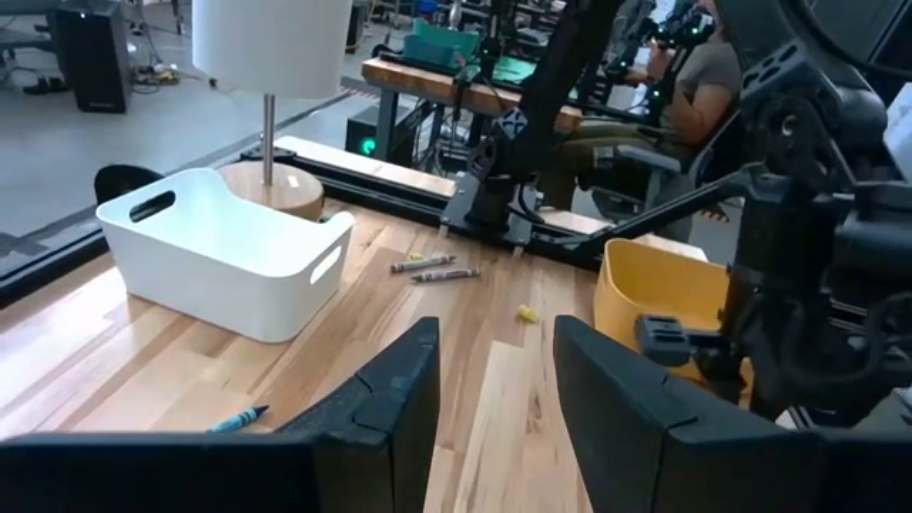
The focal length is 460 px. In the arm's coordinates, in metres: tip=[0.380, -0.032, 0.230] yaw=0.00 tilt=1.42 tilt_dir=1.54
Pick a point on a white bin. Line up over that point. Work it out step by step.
White bin: at (258, 278)
Where the gripper would land: below the picture
Offset right in the picture ≈ -0.144 m
Offset up in the picture ≈ 0.232 m
Picture right, in the arm's axes = (cos(yaw), sin(yaw)) = (cos(0.00), sin(0.00)) = (1.000, 0.000)
Picture up, in the arm's axes = (-sin(yaw), cos(yaw)) = (0.000, 1.000)
Move = offset right × picture right + offset up × picture up = -0.144 × (1.000, 0.000) + 0.232 × (0.000, 1.000) = (-0.144, 0.232) m
Target = tip + move = (0.380, -0.032) + (-0.144, 0.232) = (0.236, 0.200) m
Distance to move = √((-0.144)² + 0.232²) = 0.273 m
Already lined up (within 0.02 m)? 0.273 ≥ 0.02, so no
